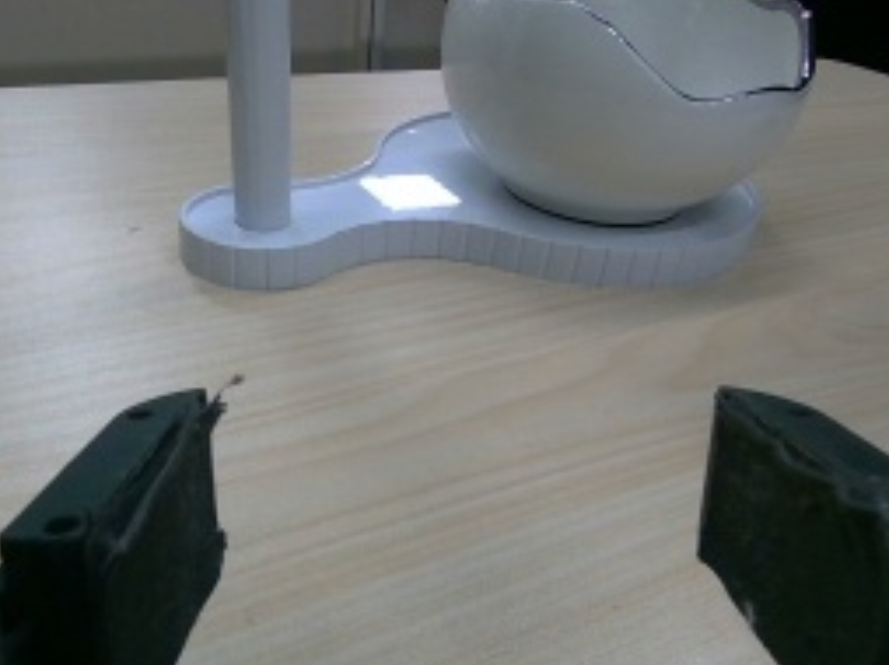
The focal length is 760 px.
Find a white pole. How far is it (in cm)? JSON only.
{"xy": [250, 166], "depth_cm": 25.2}
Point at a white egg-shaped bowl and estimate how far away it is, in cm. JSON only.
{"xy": [631, 68], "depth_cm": 23.0}
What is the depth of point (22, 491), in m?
0.174
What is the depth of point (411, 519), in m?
0.179
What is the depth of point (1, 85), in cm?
137.8
